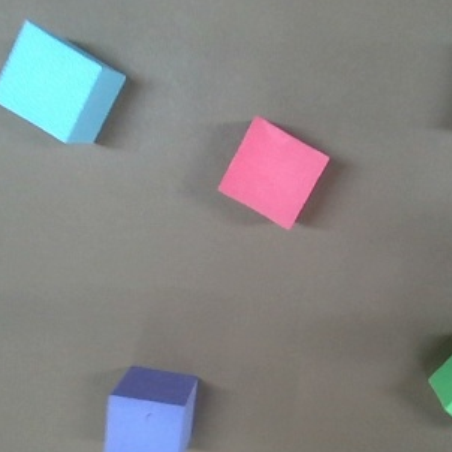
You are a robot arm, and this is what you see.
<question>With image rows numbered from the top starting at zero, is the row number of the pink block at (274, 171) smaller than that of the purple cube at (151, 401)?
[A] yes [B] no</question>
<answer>A</answer>
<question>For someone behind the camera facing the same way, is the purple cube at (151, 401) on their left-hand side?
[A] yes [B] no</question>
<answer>A</answer>
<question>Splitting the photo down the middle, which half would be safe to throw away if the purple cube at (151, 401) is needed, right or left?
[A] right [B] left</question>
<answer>A</answer>
